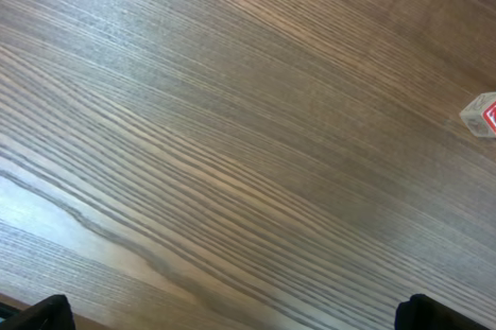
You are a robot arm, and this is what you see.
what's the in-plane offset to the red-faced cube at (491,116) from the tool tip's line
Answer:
21.8 centimetres to the right, 0.1 centimetres up
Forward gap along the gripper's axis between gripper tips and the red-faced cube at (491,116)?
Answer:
22.5 centimetres
